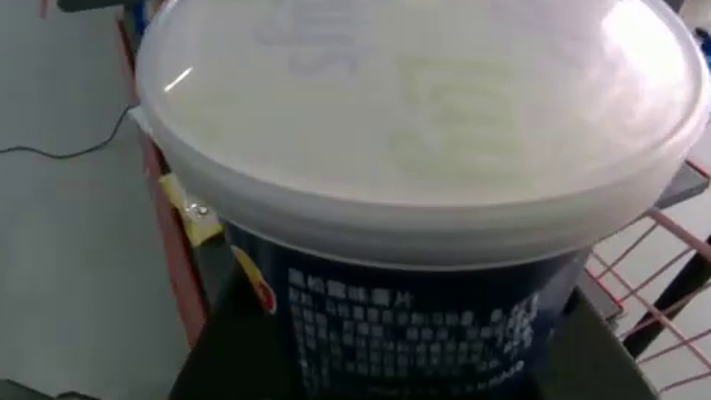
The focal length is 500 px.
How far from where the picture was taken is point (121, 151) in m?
1.39

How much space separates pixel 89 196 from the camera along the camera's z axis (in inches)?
50.81

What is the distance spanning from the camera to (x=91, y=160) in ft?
4.53

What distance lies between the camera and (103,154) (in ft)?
4.56

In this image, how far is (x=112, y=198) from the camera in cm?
128.0

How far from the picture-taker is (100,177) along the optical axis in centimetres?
133.4

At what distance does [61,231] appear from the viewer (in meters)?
1.22

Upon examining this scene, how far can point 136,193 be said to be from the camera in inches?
50.59

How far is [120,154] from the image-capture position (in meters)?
1.39
